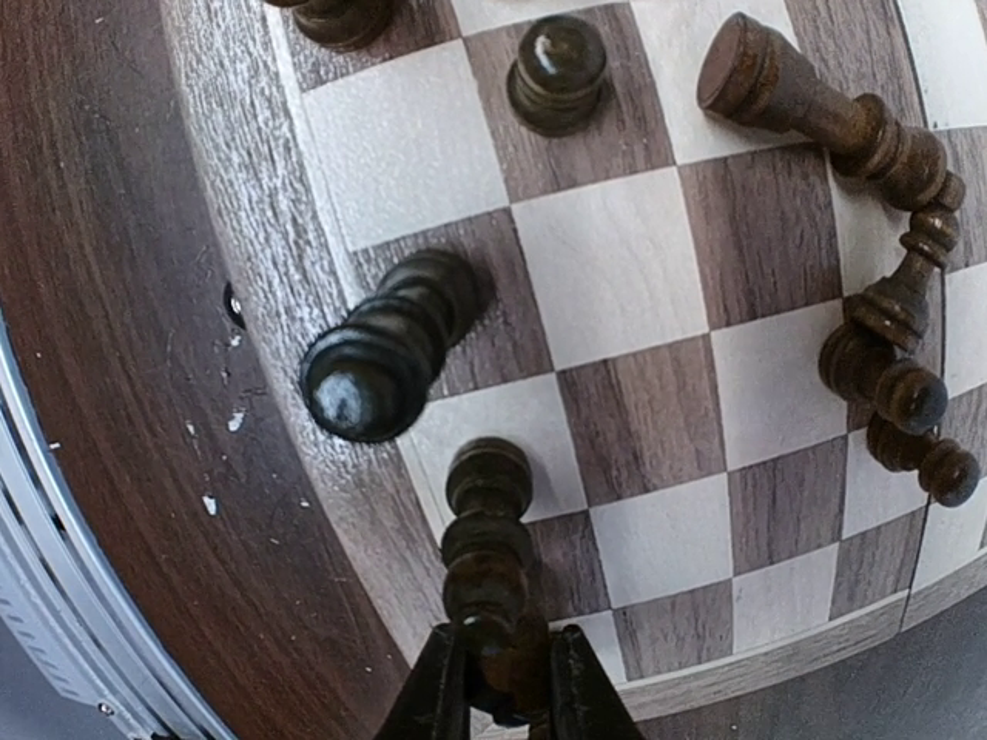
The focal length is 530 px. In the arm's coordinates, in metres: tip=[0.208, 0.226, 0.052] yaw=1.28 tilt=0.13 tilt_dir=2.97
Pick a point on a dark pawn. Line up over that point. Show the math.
Dark pawn: pixel (372, 369)
Spot straight below the gripper: (509, 646)
Error right in the picture ~ -0.011 m
Error up in the picture ~ 0.065 m
Picture right, in the arm's axes = (cos(yaw), sin(yaw)) = (cos(1.28), sin(1.28)) = (0.287, 0.958)
Picture up, in the arm's axes = (-sin(yaw), cos(yaw)) = (-0.958, 0.287)
Move = error right * picture right + error up * picture up = -0.011 * (0.287, 0.958) + 0.065 * (-0.958, 0.287) = (-0.065, 0.008) m
Target = tip + move = (0.208, 0.226) + (-0.065, 0.008) = (0.143, 0.234) m
Distance to move = sqrt((-0.065)**2 + 0.008**2) = 0.065 m
Already lined up (within 0.02 m)? 0.065 >= 0.02, so no
